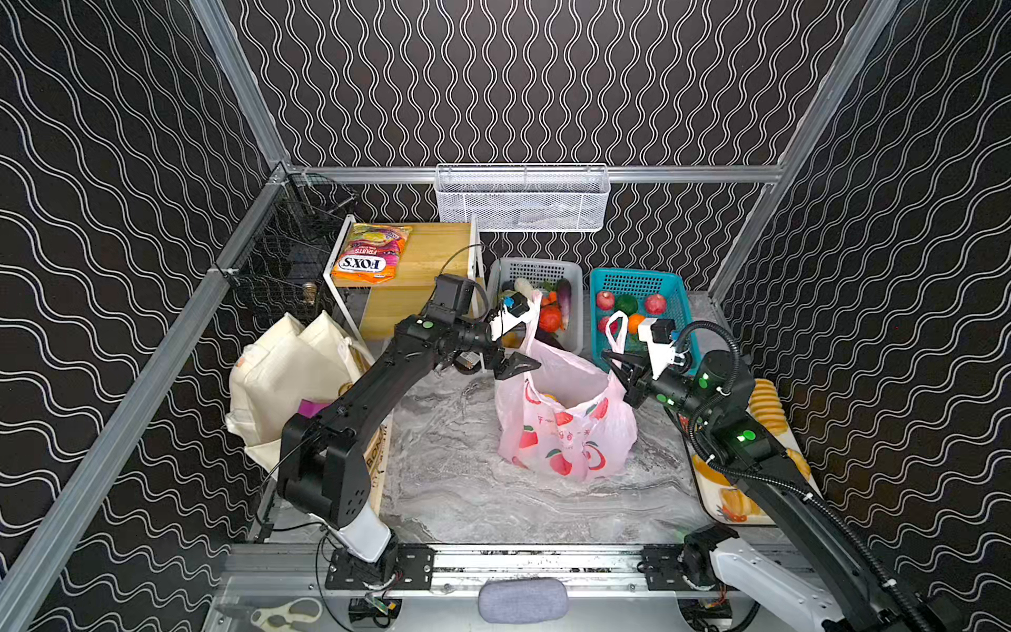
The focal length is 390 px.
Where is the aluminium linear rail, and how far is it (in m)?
(459, 570), 0.770 m
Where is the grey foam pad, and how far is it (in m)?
(518, 600), 0.702 m
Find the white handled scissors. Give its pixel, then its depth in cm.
(283, 615), 70.5 cm
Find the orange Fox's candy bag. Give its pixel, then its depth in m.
(369, 253), 0.795 m
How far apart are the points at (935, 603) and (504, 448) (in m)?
0.634
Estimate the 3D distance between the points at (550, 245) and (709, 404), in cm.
71.8
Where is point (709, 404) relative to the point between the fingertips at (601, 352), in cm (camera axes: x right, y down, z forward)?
11.3, 6.6, -15.1
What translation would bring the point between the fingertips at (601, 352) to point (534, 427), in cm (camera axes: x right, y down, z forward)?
-11.4, 15.4, 8.8
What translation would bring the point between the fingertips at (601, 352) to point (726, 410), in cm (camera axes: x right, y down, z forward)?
13.3, 7.2, -15.9
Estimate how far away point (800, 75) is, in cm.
80.4
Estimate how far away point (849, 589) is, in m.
0.423
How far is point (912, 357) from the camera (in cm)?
63.5
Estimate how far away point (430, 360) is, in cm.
58.8
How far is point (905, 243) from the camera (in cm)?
64.8
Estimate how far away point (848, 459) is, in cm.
76.0
